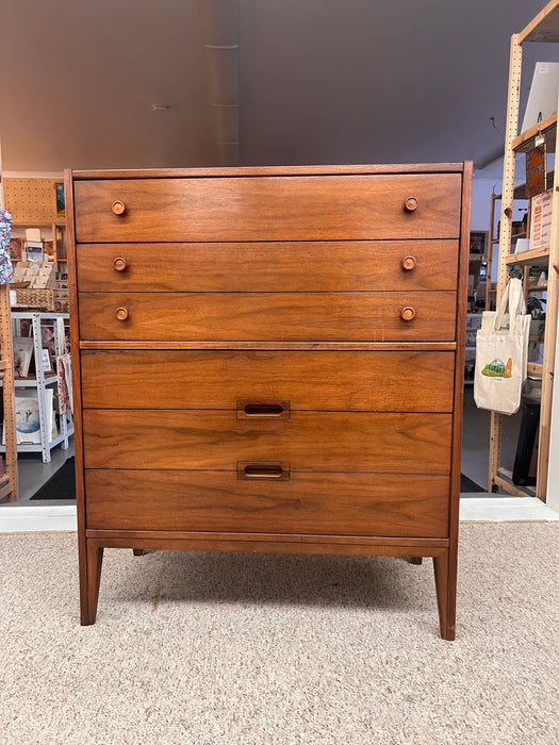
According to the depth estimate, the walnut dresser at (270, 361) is 1.43 m from the camera.
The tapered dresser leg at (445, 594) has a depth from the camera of 1.42 m.
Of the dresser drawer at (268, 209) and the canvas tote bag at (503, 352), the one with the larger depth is the canvas tote bag.
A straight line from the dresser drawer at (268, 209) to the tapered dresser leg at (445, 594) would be 1.05 m long.
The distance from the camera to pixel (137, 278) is 1.43 m.
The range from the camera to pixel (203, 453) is 1.46 m.
